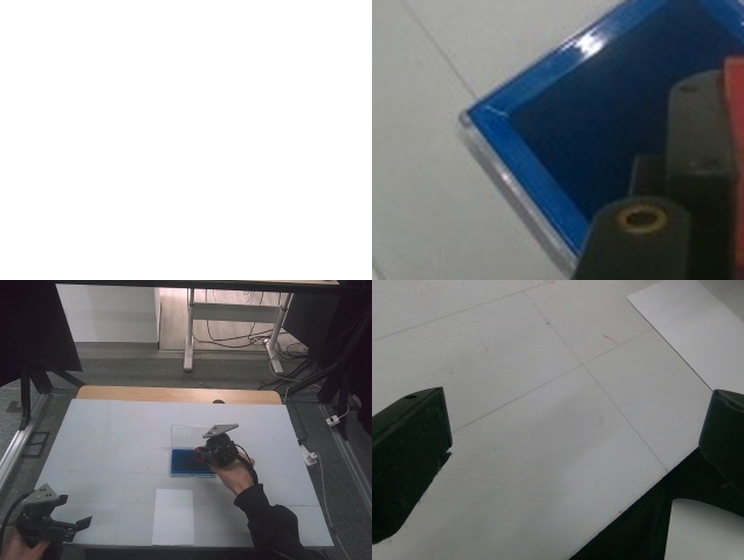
**How far is the shallow blue tray at (586, 113) from where the picture was taken? Use a full sentence.**
In camera coordinates, the shallow blue tray at (586, 113) has a depth of 17.1cm.

**Would you say the point at (580, 23) lies more than 50cm from where the camera is?**
no

**In this picture, how far from the camera is the point at (381, 236)? Use a full sentence.**
The distance between the lens and the point at (381, 236) is 18.8cm.

**Need depth of the point at (622, 71) from the camera. Use a full sentence.**
As far as I can tell, the point at (622, 71) is 17.3cm from the camera.

**How far do you reckon the point at (510, 244) is from the shallow blue tray at (586, 113)? Use a full sentence.**
The distance separating the point at (510, 244) and the shallow blue tray at (586, 113) is roughly 4.2cm.

